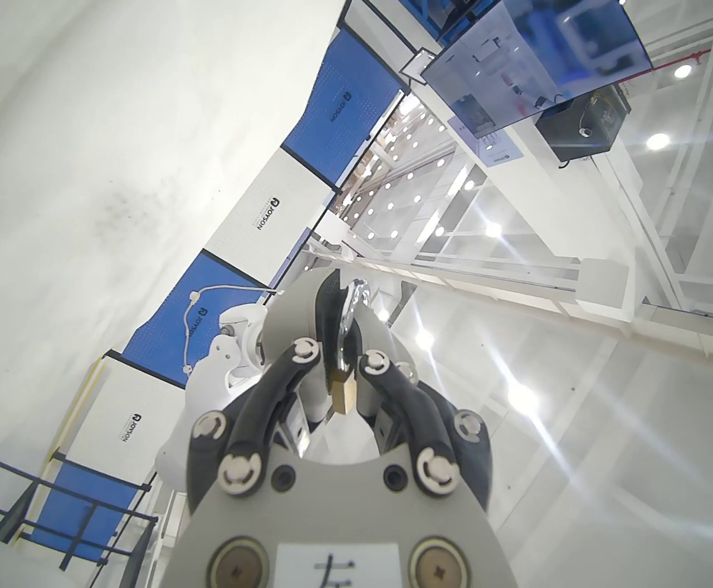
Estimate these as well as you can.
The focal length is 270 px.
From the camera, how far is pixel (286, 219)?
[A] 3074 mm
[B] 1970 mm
[A]
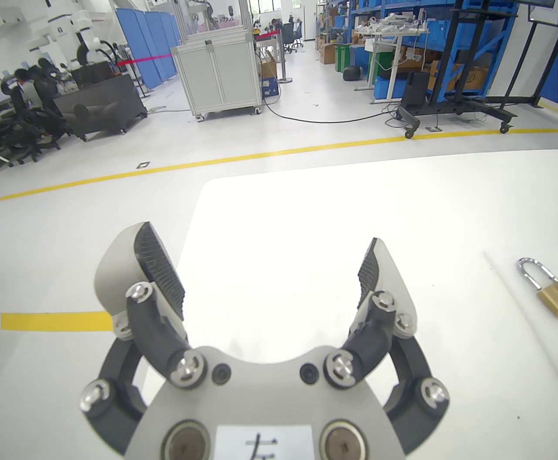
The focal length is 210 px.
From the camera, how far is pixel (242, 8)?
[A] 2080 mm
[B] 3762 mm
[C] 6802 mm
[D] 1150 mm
[A]
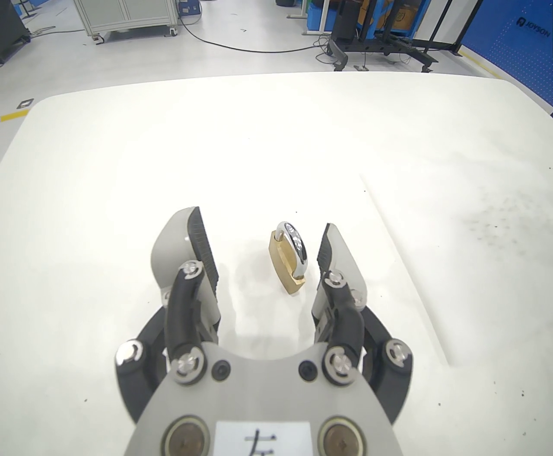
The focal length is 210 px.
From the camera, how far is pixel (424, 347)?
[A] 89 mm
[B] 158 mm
[B]
